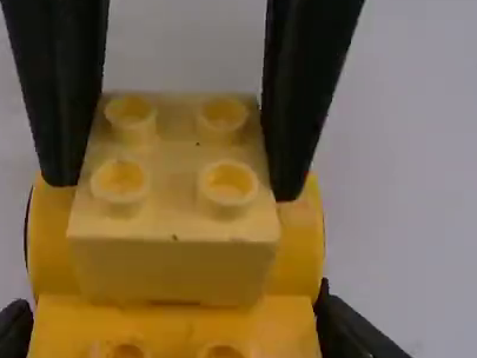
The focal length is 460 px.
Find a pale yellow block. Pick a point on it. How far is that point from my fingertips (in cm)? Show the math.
Where the fingertips would meet: at (174, 323), depth ≈ 9.5 cm
Pale yellow block: at (174, 253), depth ≈ 6.9 cm
Forward = object depth - fingertip depth = 6.9 - 9.5 = -2.6 cm
Right of the fingertips ≈ 0.0 cm
Down from the fingertips ≈ -2.0 cm
Total distance = √(forward² + right² + down²) = √((-2.6)² + 0.0² + (-2.0)²) = 3.3 cm
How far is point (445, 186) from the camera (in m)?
0.131
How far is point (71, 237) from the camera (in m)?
0.069
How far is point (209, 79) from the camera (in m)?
0.156
